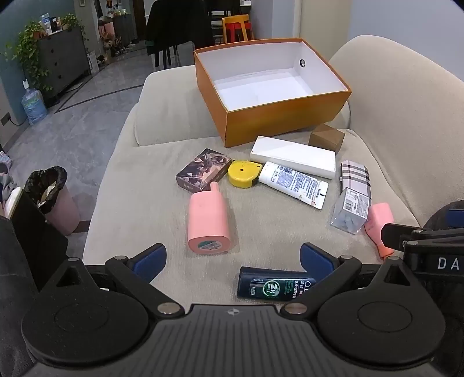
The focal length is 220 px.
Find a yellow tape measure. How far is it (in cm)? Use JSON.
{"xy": [242, 173], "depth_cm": 33.7}
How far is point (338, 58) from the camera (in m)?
0.527
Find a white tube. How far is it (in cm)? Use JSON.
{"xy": [294, 184], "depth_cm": 31.8}
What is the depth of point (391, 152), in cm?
37.3
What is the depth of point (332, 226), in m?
0.293
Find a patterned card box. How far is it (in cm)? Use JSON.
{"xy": [202, 171], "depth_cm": 33.6}
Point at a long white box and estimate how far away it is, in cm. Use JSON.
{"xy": [293, 156], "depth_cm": 34.5}
